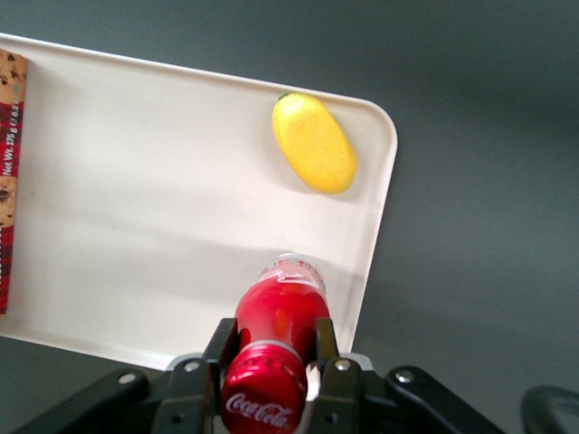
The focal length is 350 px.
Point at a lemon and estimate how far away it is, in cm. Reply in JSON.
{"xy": [314, 145], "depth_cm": 25.0}
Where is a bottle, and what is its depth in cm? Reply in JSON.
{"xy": [264, 391], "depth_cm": 10.6}
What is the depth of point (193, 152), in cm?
30.0
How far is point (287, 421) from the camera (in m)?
0.106
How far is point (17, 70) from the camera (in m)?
0.287
